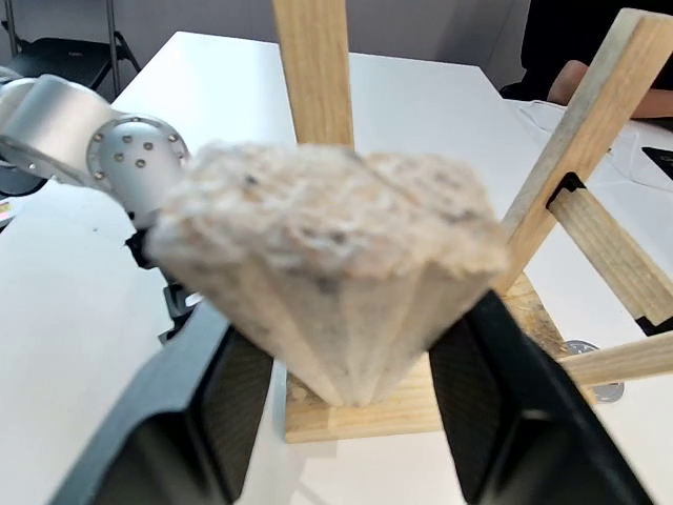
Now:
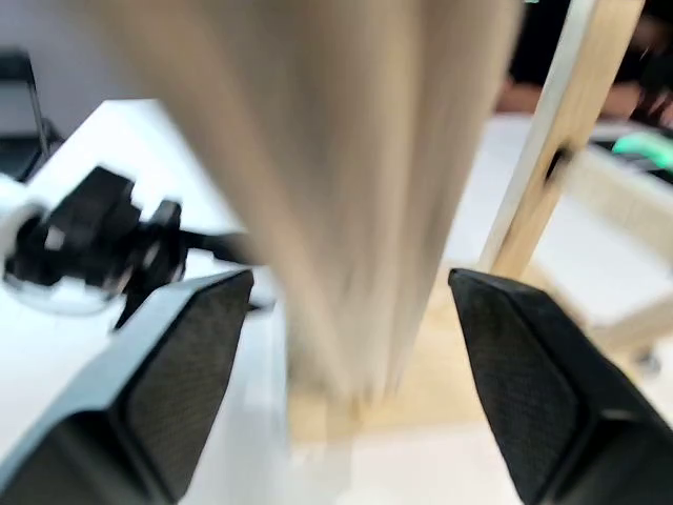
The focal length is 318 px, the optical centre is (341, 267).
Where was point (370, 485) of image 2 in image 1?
[342, 448]
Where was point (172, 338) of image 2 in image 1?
on the gripper
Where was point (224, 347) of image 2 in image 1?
on the gripper
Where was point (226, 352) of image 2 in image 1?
on the gripper
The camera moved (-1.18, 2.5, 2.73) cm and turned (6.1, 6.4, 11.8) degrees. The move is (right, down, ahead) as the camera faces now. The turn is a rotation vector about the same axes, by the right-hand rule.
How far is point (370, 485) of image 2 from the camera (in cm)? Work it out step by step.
In image 1: (342, 448)
Lens distortion: small
With the camera's turn undone = (342, 448) rotated by (-6.1, -6.4, -11.8) degrees = (349, 495)
Shift in x = 349 - 370 = -21 px
Pixels from centre = 349 - 341 = 8 px
Depth = (focal length * move right - pixels from centre * move ahead) / shift = (318 * (-1.18) - 8 * 2.73) / (-21) = (-375.24 - 21.84) / (-21) = -397.08 / (-21) = 18.9 cm
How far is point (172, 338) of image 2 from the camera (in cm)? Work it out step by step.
In image 1: it moves with the camera, so can't triangulate
Depth by eye ≈ 6.0 cm
